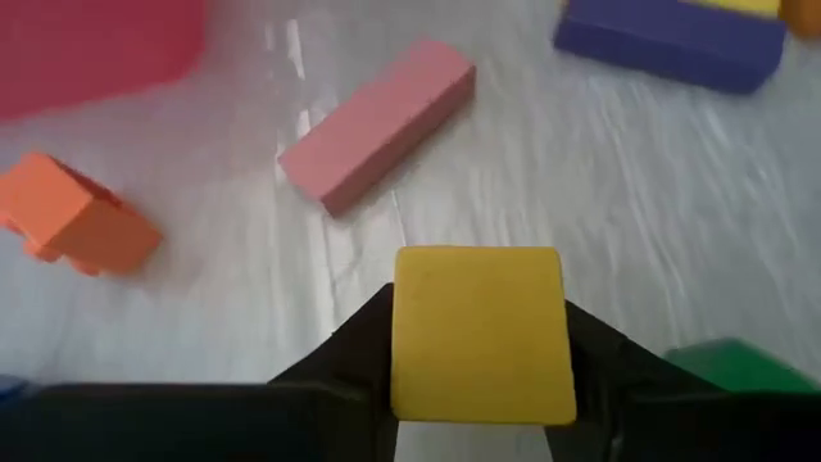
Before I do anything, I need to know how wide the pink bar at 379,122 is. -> around 3.0 cm
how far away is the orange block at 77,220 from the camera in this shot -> around 12.1 cm
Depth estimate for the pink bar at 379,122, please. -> around 14.3 cm
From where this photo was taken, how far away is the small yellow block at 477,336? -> around 6.6 cm
